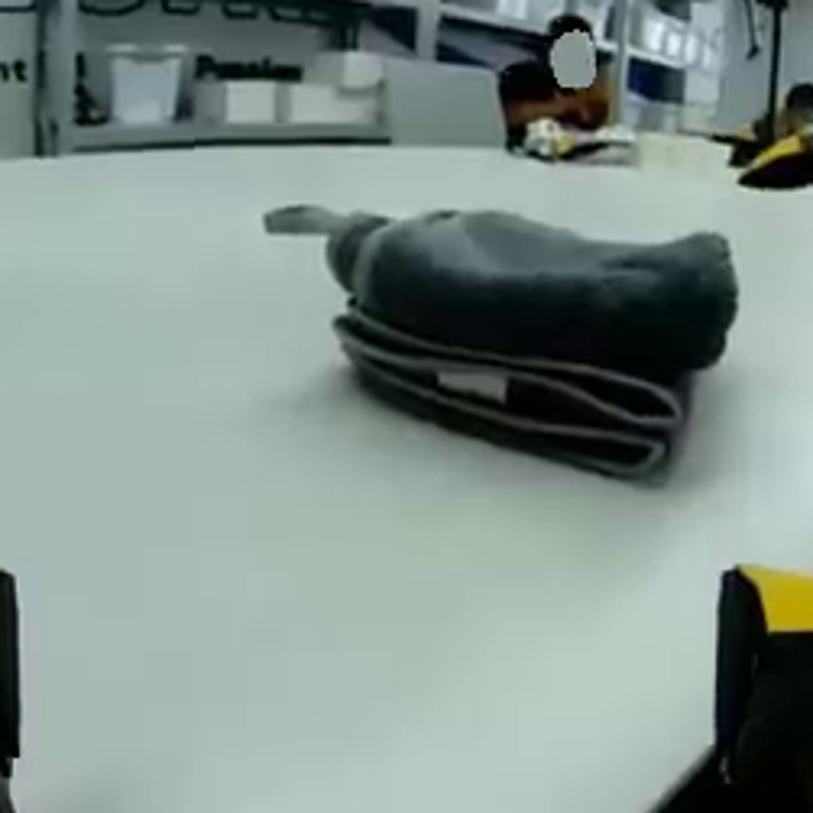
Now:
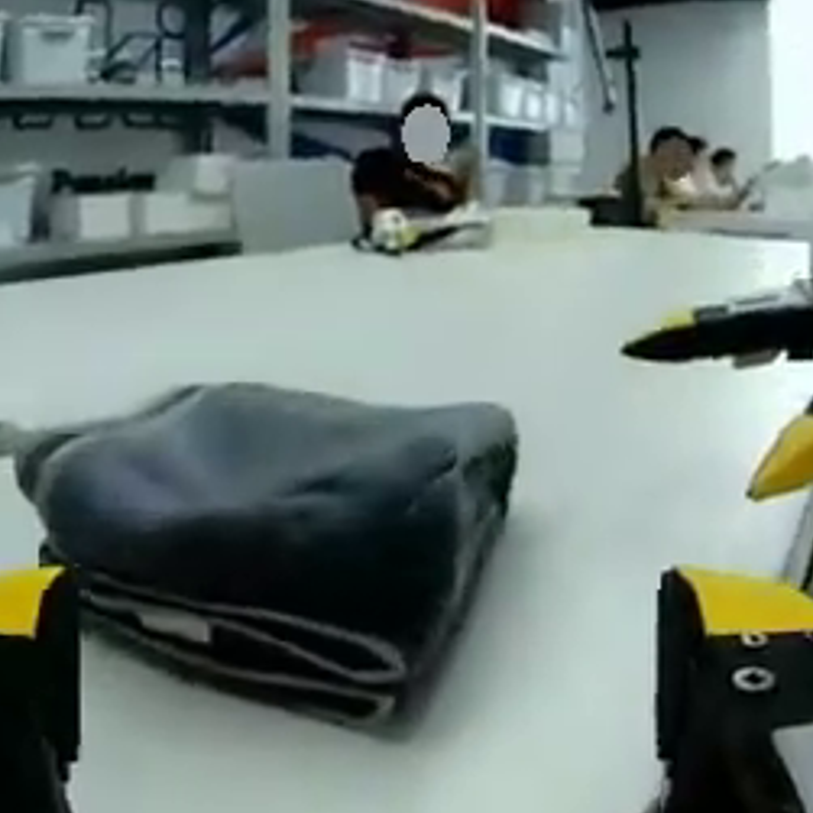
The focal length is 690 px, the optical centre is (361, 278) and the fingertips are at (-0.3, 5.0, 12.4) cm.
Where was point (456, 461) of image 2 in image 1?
[731, 253]
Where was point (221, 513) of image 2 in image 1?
[547, 277]
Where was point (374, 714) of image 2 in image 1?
[644, 461]
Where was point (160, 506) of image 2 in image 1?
[491, 269]
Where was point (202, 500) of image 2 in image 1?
[527, 268]
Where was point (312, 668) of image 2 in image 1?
[599, 416]
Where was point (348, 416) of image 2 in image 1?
[599, 240]
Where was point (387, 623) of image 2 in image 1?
[670, 377]
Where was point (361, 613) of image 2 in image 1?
[651, 366]
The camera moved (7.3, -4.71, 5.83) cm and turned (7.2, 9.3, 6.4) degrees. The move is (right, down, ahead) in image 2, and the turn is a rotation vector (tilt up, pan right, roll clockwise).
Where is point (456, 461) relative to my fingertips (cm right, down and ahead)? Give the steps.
In image 1: (731, 253)
Lens distortion: too large to triangulate
Depth by eye ≈ 20.4 cm
Right of the camera ≈ 2.9 cm
Down from the camera ≈ 5.6 cm
From the fingertips = (right, down, depth) - fingertips = (2.9, 5.6, 20.4) - (-0.3, 5.0, 12.4) = (3.2, 0.6, 8.0) cm
If I closed now, would that point be between the fingertips? no
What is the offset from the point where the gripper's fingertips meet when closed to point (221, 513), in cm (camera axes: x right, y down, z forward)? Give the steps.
In image 1: (547, 277)
Lens distortion: small
Corrected for the turn = (547, 277) rotated by (-7.2, -9.3, -6.4) degrees = (435, 349)
Shift in x = 435 - 221 = 214 px
Pixels from centre = 435 - 361 = 74 px
Depth = (focal length * move right - pixels from centre * move ahead) / shift = (690 * 7.3 - 74 * 5.83) / 214 = (5037 - 431.42) / 214 = 4605.58 / 214 = 21.5 cm
Right of the camera ≈ -4.6 cm
Down from the camera ≈ 7.8 cm
From the fingertips = (right, down, depth) - fingertips = (-4.6, 7.8, 21.5) - (-0.3, 5.0, 12.4) = (-4.3, 2.8, 9.1) cm
If I closed now, would that point be between the fingertips? no
